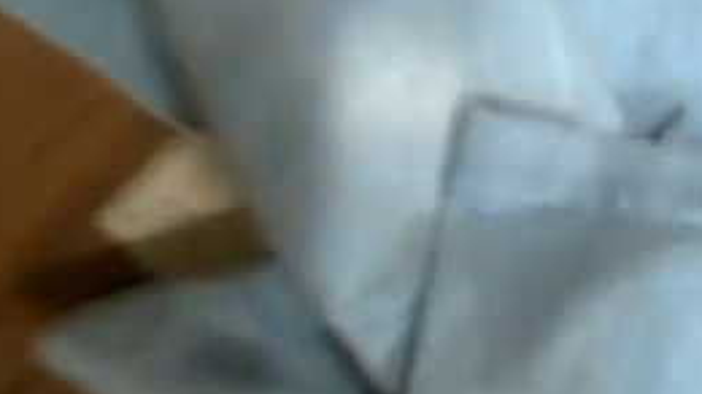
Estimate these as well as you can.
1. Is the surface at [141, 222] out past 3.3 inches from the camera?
Yep.
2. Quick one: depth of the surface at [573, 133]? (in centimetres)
16.0 centimetres.
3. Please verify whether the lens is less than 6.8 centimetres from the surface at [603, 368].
Nope.
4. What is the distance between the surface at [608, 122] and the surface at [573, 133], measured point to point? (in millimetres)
9 millimetres.
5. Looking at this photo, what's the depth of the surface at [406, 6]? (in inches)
5.8 inches.
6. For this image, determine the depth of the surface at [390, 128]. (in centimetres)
15.0 centimetres.
